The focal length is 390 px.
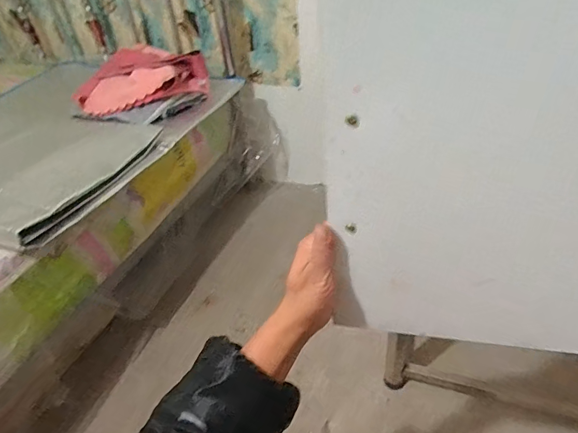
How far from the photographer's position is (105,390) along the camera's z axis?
3.239 feet

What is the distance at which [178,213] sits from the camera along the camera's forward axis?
46.07 inches

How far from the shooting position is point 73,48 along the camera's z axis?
1.581m

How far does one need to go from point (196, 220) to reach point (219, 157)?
0.774 feet

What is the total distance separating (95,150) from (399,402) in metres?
0.973

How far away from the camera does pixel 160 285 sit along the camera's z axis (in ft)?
3.693

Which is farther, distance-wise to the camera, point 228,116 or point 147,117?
point 228,116

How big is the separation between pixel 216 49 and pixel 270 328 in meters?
1.212

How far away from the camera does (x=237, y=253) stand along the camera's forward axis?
1314 mm

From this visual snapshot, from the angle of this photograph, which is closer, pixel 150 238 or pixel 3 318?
pixel 3 318

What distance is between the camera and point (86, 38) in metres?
1.546

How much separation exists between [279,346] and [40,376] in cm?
75.3

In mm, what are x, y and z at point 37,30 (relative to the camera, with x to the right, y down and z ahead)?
(-1063, -784, 1649)

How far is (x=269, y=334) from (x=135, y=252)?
2.527 ft

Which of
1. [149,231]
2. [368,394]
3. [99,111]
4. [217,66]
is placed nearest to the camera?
[368,394]

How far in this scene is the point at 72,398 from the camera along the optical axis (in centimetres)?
91.7

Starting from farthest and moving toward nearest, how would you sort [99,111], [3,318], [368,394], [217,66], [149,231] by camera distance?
[217,66], [99,111], [149,231], [368,394], [3,318]

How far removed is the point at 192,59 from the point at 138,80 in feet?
0.575

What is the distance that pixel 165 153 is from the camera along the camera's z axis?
104.9 centimetres

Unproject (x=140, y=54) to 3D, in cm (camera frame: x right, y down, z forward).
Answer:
(-47.7, -52.2, 126.0)

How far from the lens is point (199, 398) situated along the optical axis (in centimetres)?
34.9

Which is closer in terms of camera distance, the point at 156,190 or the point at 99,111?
the point at 156,190

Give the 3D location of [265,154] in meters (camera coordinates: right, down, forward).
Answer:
(-0.090, -0.232, 1.472)
